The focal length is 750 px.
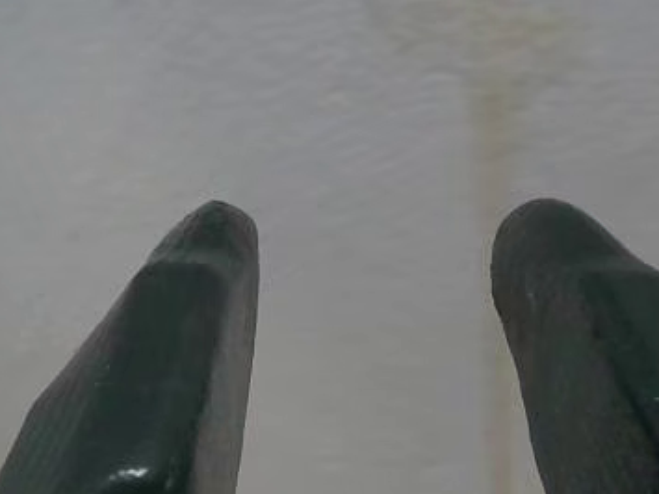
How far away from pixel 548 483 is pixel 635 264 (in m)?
0.027

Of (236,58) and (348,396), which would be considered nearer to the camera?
(236,58)

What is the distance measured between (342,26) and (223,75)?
4.4cm

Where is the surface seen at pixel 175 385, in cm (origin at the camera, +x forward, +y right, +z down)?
(6.4, -1.3, 1.2)

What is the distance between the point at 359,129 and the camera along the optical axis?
9.17 inches

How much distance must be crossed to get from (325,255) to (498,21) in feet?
0.325

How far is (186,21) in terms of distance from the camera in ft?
0.759

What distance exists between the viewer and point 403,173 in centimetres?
23.6

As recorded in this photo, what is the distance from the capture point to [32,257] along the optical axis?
306 mm

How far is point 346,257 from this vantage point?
0.847 feet

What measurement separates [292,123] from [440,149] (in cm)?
4.8

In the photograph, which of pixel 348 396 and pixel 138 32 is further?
pixel 348 396

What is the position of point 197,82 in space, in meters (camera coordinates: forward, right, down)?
(0.241, -0.043, -0.054)

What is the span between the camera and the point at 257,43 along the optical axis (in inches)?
8.98

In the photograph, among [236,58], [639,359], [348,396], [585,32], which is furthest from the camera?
[348,396]

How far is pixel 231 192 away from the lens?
259 mm

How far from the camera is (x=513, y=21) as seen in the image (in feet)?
0.665

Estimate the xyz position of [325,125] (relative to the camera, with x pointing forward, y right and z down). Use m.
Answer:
(0.236, -0.001, -0.039)

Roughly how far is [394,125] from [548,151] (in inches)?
1.83

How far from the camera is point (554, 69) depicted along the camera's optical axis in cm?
20.6

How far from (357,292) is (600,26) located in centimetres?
11.9

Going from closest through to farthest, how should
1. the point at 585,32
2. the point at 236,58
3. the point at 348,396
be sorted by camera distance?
the point at 585,32, the point at 236,58, the point at 348,396

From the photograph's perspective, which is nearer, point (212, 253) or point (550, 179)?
point (212, 253)
